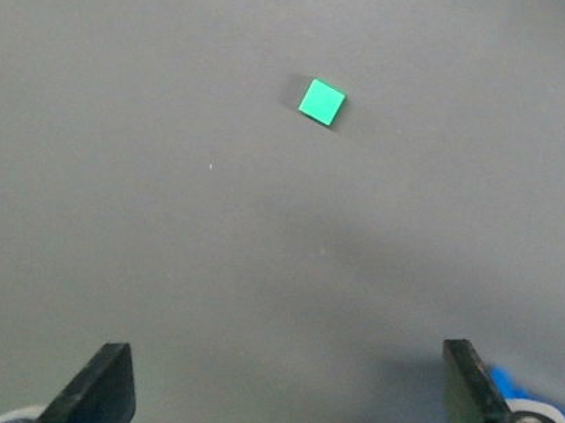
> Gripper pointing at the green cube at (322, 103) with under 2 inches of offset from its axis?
No.
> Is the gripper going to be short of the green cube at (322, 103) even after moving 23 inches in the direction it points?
No.
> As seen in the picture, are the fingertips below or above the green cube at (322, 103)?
Below.
